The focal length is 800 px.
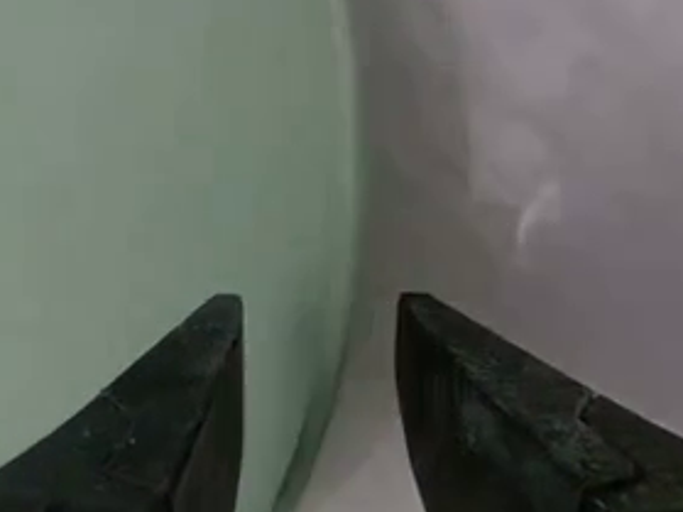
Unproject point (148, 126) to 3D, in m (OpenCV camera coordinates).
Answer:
(-0.032, -0.021, 0.127)

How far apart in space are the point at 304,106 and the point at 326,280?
26 millimetres

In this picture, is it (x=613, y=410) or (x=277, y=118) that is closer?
(x=613, y=410)

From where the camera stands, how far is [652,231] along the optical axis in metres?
0.113

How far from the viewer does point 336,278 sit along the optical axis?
0.380 ft

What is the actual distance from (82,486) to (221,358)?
2.6 centimetres

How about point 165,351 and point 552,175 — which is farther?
point 552,175

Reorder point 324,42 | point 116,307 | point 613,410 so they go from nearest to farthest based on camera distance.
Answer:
point 613,410
point 324,42
point 116,307

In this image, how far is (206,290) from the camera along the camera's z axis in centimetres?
12.8

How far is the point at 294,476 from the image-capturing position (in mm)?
116

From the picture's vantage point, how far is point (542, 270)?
4.63 inches

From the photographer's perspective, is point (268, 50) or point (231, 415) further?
point (268, 50)

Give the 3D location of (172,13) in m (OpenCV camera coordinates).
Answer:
(-0.027, -0.039, 0.122)

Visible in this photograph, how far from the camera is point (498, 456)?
0.078 metres

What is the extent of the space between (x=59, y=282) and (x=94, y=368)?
0.016m

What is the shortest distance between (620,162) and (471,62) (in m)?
0.025

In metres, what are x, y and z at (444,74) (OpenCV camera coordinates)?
(0.015, -0.027, 0.118)

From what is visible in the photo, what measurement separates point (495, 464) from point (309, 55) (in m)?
0.064

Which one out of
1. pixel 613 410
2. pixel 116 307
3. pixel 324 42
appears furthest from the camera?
pixel 116 307

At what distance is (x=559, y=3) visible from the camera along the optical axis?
113 millimetres

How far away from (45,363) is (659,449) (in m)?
0.109

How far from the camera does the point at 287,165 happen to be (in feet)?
0.390

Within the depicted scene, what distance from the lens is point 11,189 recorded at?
0.138 meters
